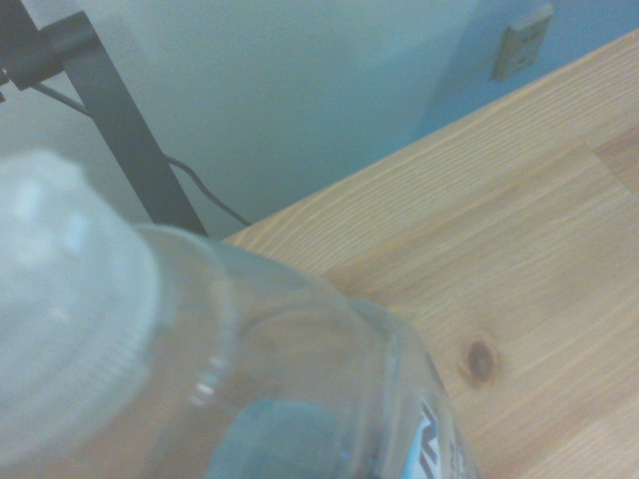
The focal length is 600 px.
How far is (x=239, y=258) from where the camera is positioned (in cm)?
31.4

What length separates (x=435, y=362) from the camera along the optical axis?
288mm

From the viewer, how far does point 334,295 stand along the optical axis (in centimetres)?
30.0

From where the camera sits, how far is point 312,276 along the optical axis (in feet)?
1.00

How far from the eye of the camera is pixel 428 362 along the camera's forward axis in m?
0.28
